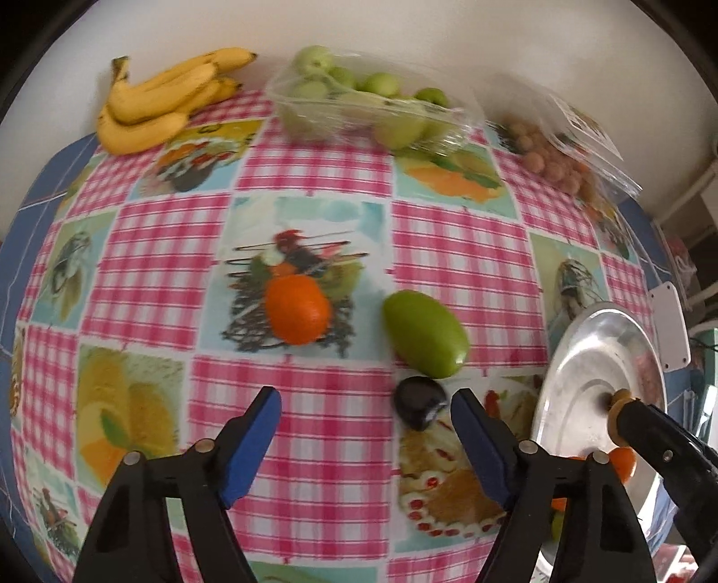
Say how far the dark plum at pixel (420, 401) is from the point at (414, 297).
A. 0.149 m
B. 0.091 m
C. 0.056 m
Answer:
C
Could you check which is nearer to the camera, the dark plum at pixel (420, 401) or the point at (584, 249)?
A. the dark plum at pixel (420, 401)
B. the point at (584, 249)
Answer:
A
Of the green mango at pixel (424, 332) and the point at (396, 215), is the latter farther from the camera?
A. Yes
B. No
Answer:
A
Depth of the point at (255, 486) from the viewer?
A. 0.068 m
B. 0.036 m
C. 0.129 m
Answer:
C
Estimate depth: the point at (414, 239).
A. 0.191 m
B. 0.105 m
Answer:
A
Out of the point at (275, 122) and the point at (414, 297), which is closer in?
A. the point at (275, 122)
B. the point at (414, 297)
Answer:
B
